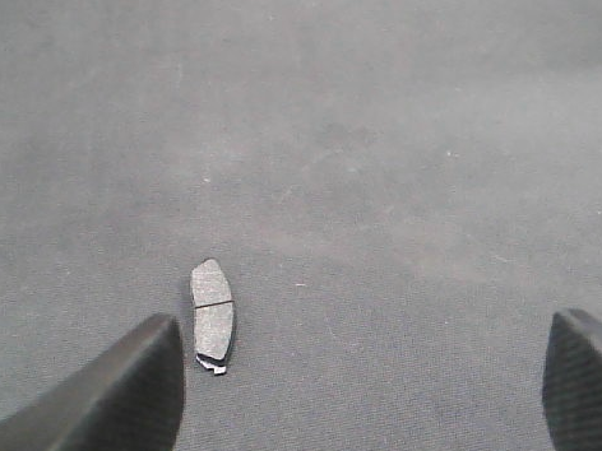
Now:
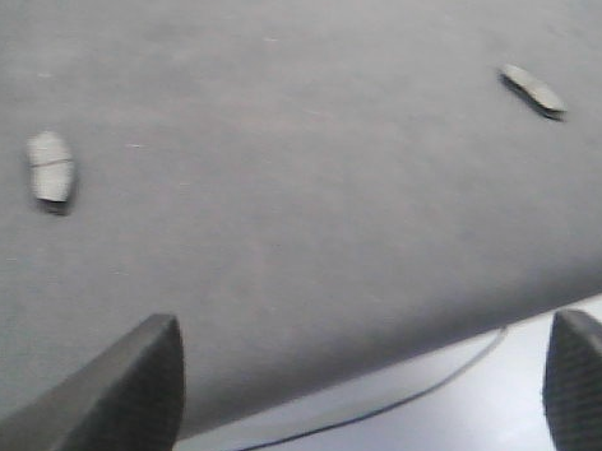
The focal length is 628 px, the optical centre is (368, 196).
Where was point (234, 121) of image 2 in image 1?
[409, 261]
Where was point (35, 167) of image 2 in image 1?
[196, 309]
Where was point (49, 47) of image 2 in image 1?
[213, 144]
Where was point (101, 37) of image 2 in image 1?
[268, 136]
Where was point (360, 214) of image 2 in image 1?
hidden
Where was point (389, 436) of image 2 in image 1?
out of view
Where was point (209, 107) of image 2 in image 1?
[382, 239]
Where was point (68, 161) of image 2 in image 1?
[229, 303]
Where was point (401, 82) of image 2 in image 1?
[601, 225]
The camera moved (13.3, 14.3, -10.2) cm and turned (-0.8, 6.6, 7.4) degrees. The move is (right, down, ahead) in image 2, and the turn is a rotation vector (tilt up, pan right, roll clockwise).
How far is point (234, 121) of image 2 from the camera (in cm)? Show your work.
Match in image 1: (409, 261)
Lens distortion: small
With the camera's turn undone = (409, 261) rotated by (0.8, -6.6, -7.4) degrees = (344, 251)
Shift in y = 251 - 121 = 130 px
Pixels from centre = 251 - 196 = 55 px
Depth = (focal length * move down - pixels from centre * move ahead) / shift = (628 * 14.3 - 55 * (-10.2)) / 130 = (8980.4 - (-561)) / 130 = 9541.4 / 130 = 73.4 cm
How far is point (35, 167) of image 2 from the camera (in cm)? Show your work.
Match in image 1: (196, 309)
Lens distortion: small
With the camera's turn undone = (196, 309) rotated by (0.8, -6.6, -7.4) degrees = (132, 331)
Shift in y = 331 - 167 = 164 px
Pixels from centre = 331 - 196 = 135 px
Depth = (focal length * move down - pixels from centre * move ahead) / shift = (628 * 14.3 - 135 * (-10.2)) / 164 = (8980.4 - (-1377)) / 164 = 10357.4 / 164 = 63.2 cm
